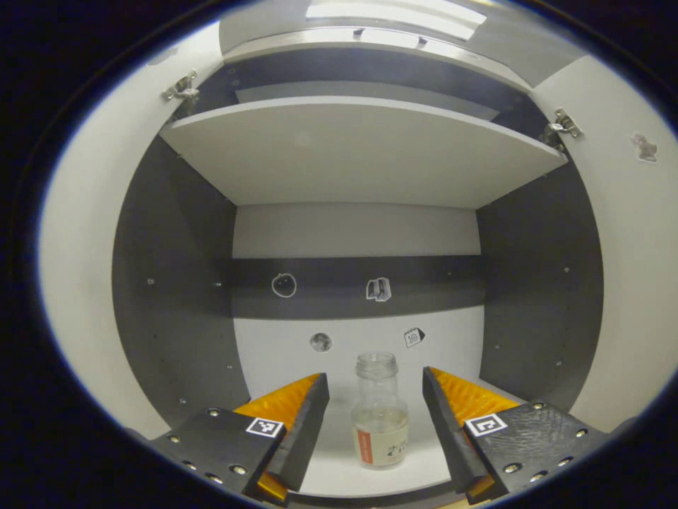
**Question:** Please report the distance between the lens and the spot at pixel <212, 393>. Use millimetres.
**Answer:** That's 237 millimetres.

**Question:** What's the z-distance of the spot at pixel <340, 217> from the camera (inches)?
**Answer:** Around 16.4 inches.

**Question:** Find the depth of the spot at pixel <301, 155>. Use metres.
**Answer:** 0.260 metres or so.

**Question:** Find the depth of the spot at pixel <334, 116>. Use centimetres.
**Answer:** That's 18.7 centimetres.

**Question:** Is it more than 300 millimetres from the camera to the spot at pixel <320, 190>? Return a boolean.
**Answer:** True

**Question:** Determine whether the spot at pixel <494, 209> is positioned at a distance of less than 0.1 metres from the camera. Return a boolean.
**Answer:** False

